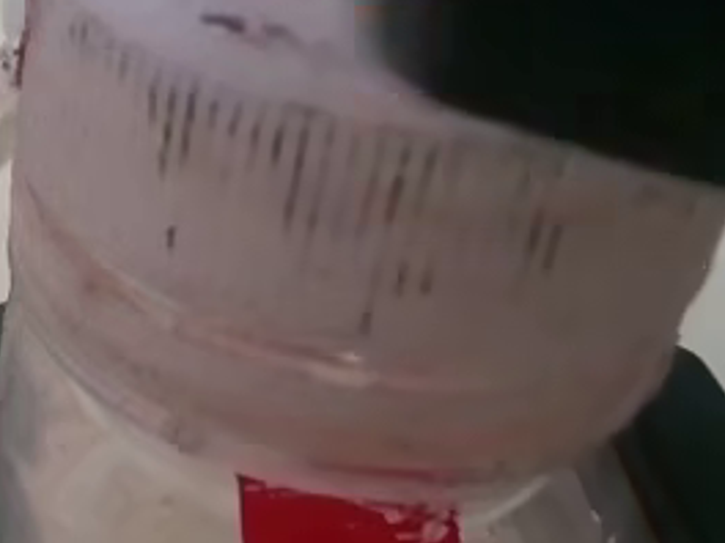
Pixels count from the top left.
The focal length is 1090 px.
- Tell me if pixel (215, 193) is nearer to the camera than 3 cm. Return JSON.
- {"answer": false}
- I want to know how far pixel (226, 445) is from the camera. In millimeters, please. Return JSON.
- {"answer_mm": 62}
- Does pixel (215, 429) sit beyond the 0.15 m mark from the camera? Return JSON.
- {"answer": false}
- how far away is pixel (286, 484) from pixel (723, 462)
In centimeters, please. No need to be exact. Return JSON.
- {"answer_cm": 3}
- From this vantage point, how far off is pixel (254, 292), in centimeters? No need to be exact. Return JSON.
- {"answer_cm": 6}
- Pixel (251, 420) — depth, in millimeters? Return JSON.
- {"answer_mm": 61}
